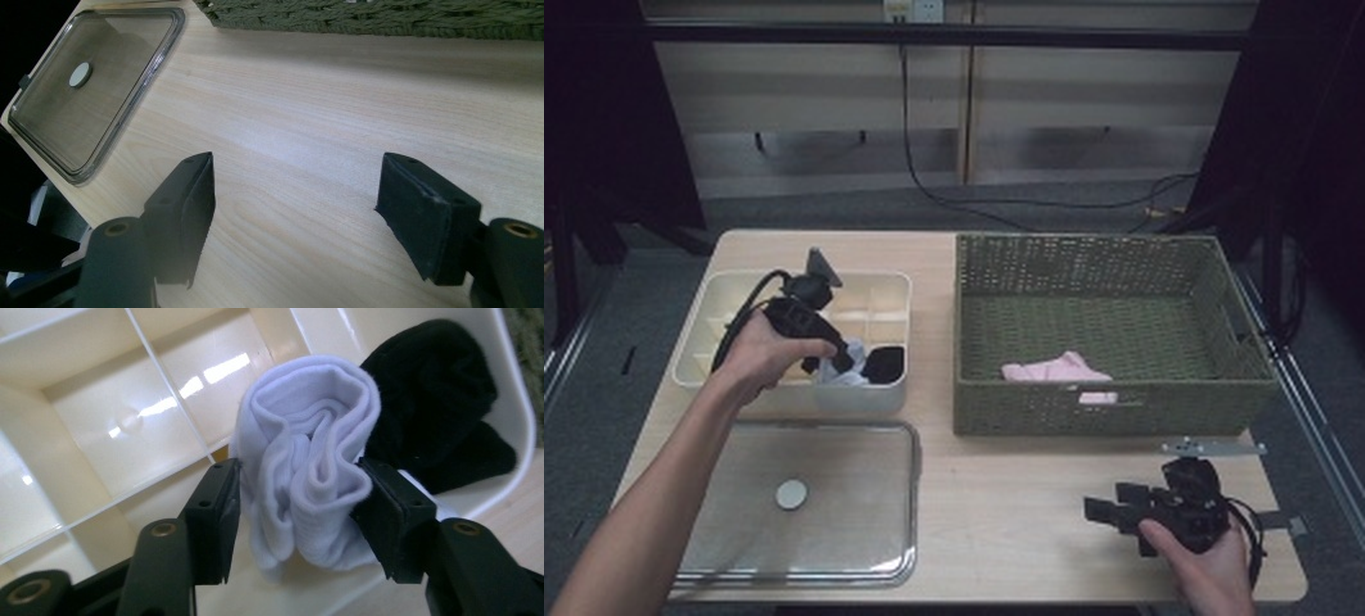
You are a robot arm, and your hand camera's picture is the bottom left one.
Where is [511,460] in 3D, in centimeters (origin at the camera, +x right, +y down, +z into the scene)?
(9.3, -0.1, 10.7)

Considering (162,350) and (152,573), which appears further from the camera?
(162,350)

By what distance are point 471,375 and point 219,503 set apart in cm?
10.8

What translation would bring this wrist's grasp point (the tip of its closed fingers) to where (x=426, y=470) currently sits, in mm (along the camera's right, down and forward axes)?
(57, -4, 7)

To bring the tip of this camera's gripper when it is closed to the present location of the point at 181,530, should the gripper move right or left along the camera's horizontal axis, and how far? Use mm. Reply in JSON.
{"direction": "left", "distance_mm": 31}

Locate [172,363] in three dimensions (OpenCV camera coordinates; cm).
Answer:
(-5.2, -5.1, 14.5)

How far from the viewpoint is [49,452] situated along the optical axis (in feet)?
0.37

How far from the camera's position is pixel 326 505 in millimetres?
80

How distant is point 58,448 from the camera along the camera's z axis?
120 mm

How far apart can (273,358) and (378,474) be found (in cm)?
10.0

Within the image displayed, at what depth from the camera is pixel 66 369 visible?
0.410 ft

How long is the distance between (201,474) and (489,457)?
133 millimetres

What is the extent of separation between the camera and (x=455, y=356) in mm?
110

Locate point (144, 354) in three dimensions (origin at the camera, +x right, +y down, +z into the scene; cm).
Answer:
(-6.6, -5.5, 14.1)

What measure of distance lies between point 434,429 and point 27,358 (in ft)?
0.52

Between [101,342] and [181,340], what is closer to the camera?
[101,342]

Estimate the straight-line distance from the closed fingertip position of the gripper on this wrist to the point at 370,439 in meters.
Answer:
0.04

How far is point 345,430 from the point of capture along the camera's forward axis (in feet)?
0.27

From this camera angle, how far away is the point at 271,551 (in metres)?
0.09

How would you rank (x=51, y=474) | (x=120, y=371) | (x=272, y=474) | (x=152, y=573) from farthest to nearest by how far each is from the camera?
(x=120, y=371)
(x=51, y=474)
(x=272, y=474)
(x=152, y=573)

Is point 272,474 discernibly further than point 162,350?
No

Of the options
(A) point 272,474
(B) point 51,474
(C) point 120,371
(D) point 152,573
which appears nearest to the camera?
(D) point 152,573

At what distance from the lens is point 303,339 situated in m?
0.16

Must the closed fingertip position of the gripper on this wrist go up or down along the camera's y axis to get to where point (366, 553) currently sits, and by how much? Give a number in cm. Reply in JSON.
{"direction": "down", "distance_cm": 2.2}

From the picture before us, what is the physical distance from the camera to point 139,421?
14.4cm
